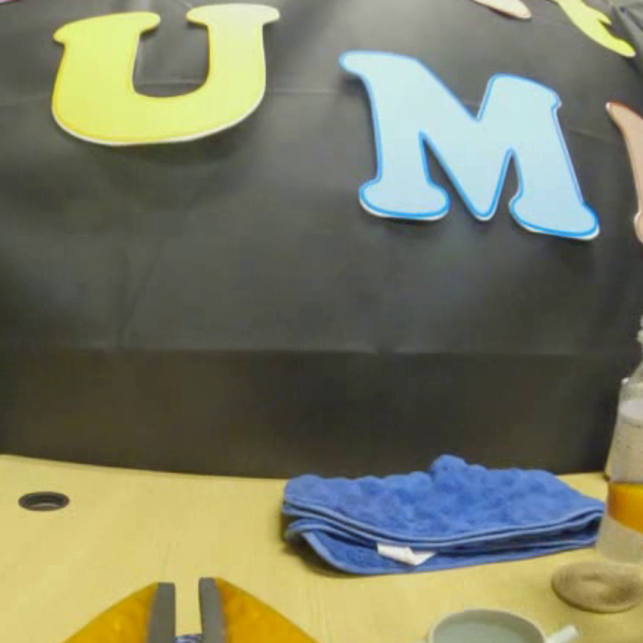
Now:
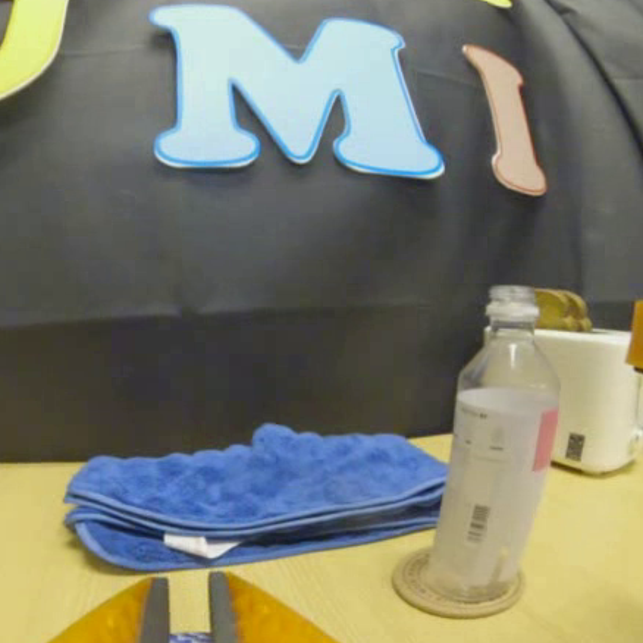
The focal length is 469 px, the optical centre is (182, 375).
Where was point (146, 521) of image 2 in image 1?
[363, 533]
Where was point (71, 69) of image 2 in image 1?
[273, 106]
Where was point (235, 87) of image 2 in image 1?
[425, 141]
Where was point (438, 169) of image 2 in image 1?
[594, 231]
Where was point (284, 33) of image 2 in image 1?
[459, 87]
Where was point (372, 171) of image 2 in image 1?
[541, 230]
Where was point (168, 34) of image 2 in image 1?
[358, 81]
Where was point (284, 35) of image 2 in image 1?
[460, 90]
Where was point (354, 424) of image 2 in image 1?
[512, 461]
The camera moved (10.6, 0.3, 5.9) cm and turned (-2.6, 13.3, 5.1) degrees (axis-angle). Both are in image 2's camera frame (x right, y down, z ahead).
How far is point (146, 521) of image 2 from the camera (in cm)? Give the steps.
Same point in image 1: (363, 533)
Lens distortion: too large to triangulate
Depth by eye ≈ 34.3 cm
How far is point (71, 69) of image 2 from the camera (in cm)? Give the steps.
Same point in image 1: (273, 106)
Lens distortion: too large to triangulate
Depth by eye ≈ 46.1 cm
